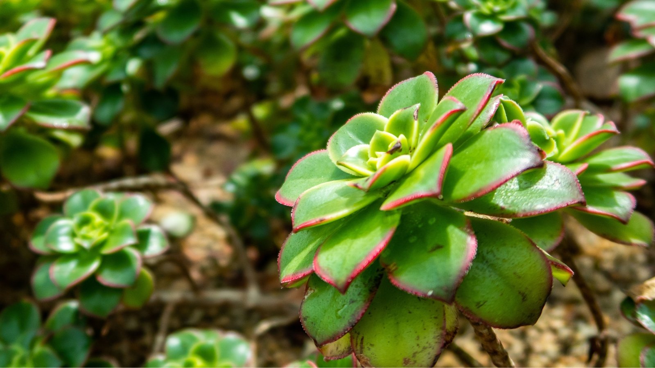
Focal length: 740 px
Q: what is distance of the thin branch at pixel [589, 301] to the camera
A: Approximately 39.3 centimetres.
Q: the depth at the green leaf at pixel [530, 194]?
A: Roughly 29.9 centimetres.
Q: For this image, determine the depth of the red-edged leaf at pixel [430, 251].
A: Around 29.7 centimetres.
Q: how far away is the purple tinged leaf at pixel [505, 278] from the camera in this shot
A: I'd say 30.1 centimetres.
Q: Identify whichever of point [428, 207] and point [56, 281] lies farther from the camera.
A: That would be point [56, 281].
